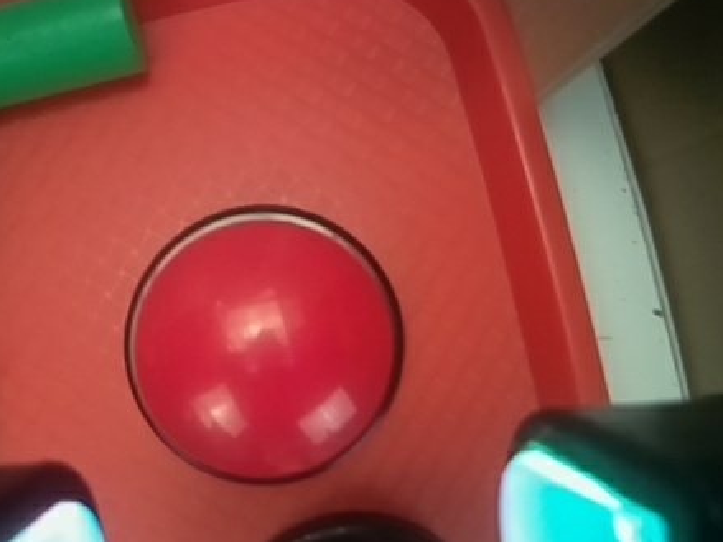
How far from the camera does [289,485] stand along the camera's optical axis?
176 millimetres

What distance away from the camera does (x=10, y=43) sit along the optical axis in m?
0.152

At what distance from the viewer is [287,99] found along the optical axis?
0.188 metres

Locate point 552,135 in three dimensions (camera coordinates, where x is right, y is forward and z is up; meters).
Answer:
(0.069, 0.203, 0.049)

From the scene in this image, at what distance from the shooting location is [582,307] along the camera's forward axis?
177 millimetres

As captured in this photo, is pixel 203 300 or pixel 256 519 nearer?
pixel 203 300

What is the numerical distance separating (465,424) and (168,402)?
101 mm

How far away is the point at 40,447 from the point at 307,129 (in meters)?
0.138

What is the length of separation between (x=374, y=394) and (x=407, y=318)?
1.61 inches

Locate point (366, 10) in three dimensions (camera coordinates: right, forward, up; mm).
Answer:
(2, 196, 92)

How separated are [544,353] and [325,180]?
94 mm

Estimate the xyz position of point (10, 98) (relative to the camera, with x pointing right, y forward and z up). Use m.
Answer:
(-0.110, 0.160, 0.055)

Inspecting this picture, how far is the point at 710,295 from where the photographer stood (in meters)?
0.188

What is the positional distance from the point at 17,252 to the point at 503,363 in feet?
0.552

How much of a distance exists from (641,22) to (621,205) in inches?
3.35

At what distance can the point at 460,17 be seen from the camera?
0.189m

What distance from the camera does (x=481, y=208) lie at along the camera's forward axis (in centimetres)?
19.5

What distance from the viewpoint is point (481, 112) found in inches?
7.53

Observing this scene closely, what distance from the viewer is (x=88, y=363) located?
0.168 m

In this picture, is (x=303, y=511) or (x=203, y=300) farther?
(x=303, y=511)
